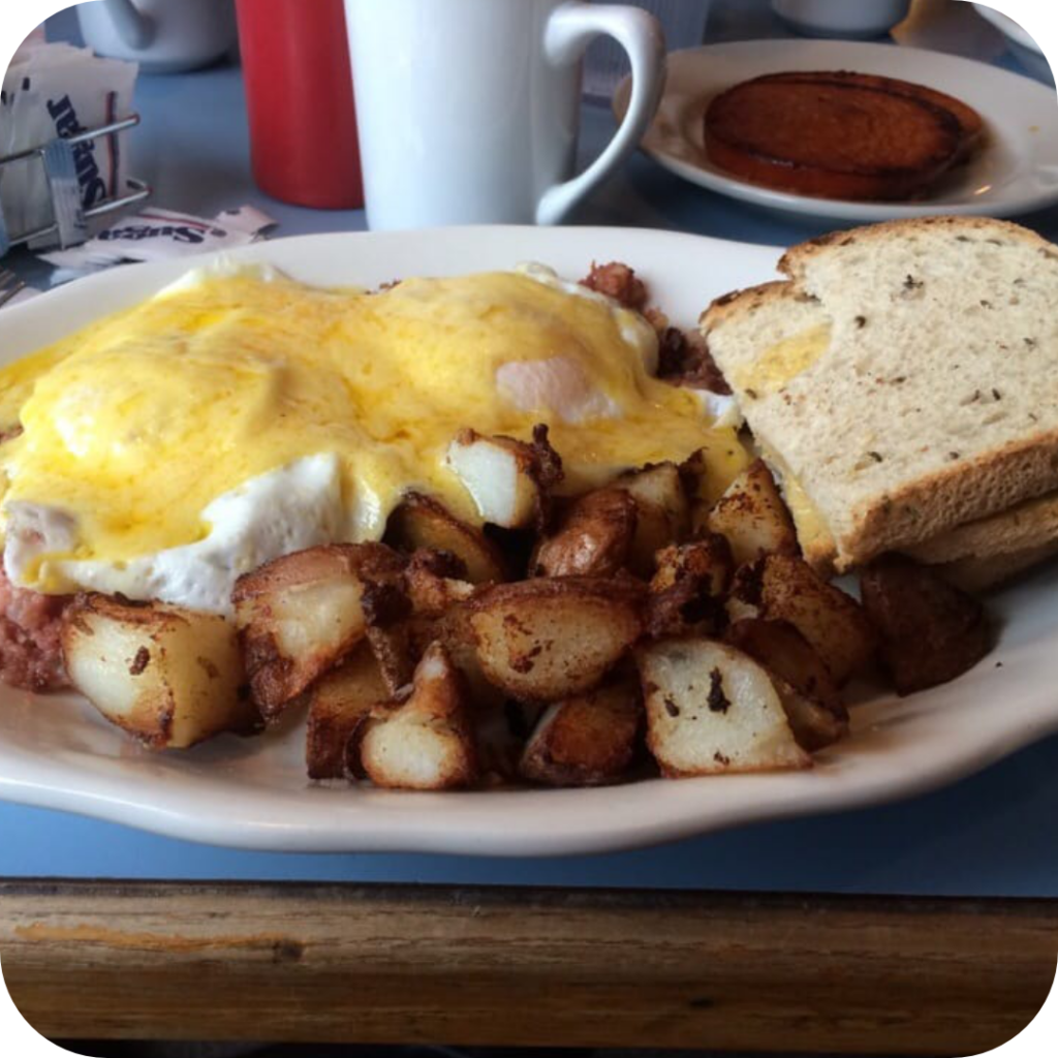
est. length of the crispy browned potato seen at (157, 668): 1.6 inches
camera range to the crispy browned potato seen at (157, 668): 13.3 inches
